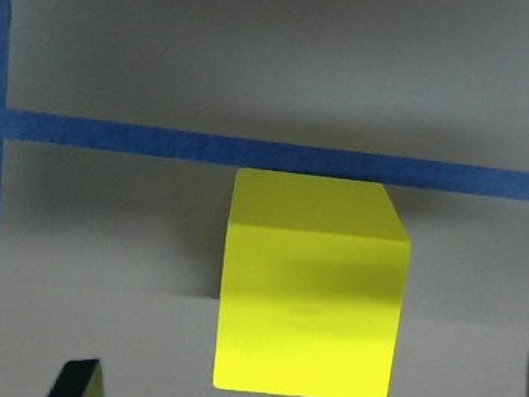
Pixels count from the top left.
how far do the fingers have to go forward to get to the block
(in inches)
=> 1.1 in
